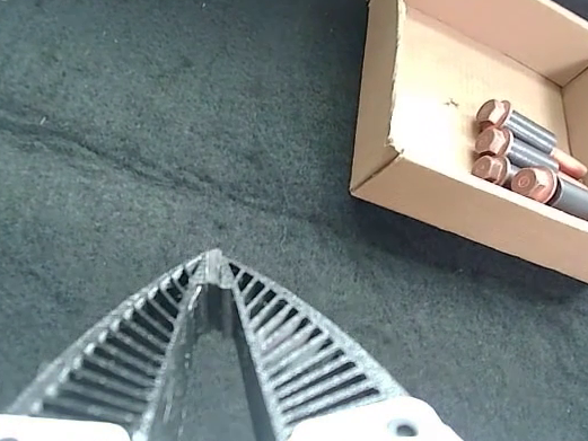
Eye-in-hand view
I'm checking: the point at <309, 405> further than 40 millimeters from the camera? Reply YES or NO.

YES

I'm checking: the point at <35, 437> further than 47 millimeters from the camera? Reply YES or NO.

YES

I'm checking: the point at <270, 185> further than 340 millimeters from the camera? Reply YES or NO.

NO

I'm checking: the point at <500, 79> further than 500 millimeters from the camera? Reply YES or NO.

NO

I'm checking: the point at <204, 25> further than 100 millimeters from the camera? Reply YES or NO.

YES

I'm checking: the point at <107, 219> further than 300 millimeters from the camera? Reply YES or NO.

NO

